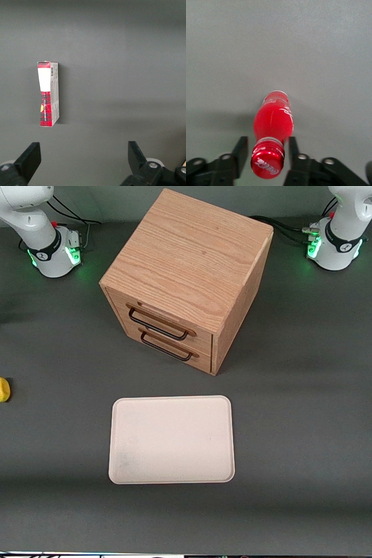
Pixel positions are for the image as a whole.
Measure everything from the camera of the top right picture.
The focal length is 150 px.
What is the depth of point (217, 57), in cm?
28.0
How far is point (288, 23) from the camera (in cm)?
26.4
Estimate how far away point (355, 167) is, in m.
0.32
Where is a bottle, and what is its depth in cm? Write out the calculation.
Pixel: (273, 120)
Opposite edges: (254, 133), (290, 136)
Apparent size = sqrt((290 - 254)^2 + (136 - 133)^2) = 36 px
Physical size: about 3.8 cm
Depth = focal length * physical size / apparent size = 150 * 3.8 / 36 = 15.8 cm
